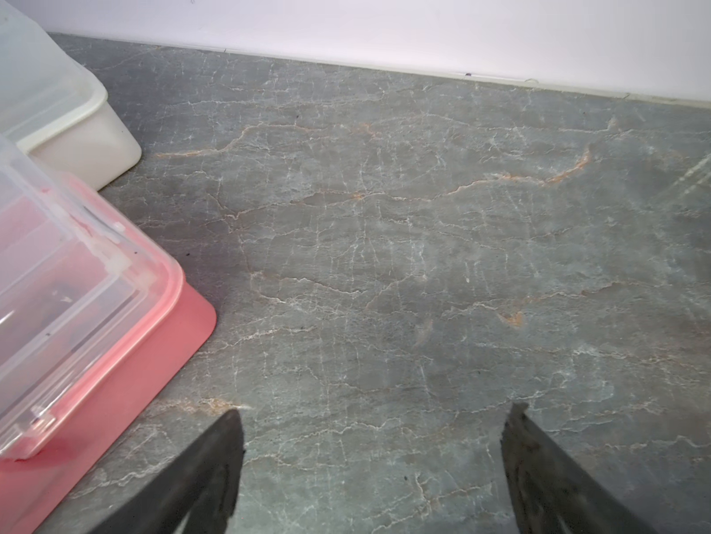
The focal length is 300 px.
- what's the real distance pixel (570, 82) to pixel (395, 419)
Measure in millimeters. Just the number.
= 427
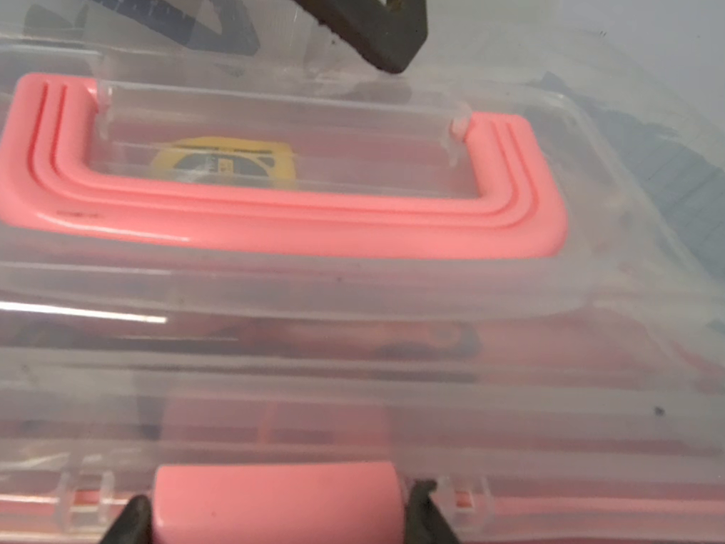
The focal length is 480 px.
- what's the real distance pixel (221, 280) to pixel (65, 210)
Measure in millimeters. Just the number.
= 33
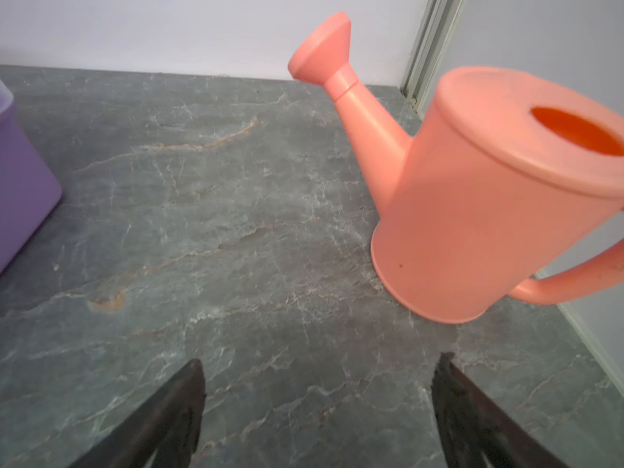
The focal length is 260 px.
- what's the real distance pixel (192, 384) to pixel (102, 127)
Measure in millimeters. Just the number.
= 294
